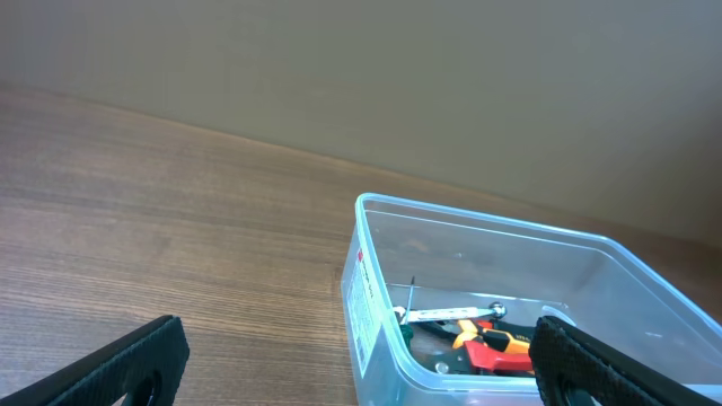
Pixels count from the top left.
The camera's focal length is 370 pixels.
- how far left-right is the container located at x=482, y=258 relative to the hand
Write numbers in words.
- Right: thirteen centimetres.
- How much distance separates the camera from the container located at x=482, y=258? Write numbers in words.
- Thirty-eight centimetres.
